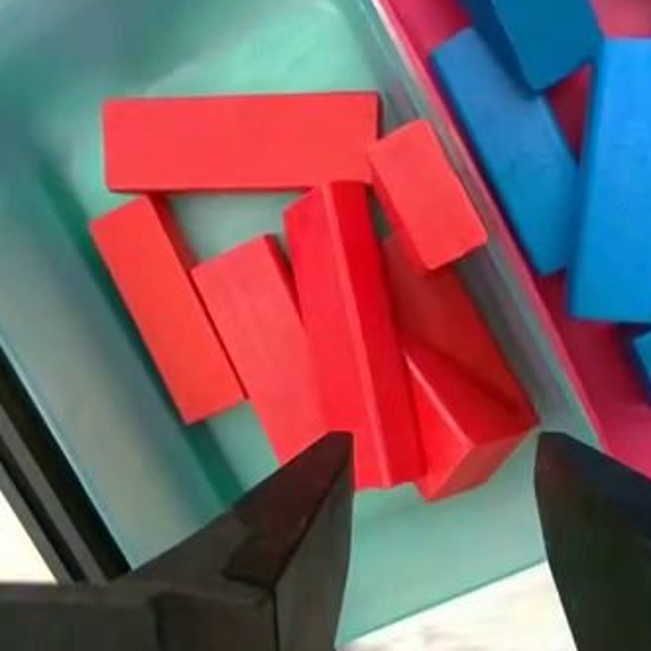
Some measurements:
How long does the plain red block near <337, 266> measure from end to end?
Around 8.5 centimetres long.
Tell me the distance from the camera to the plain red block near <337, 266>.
It's about 17.9 centimetres away.
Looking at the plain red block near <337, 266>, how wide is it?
Something like 2.5 centimetres.
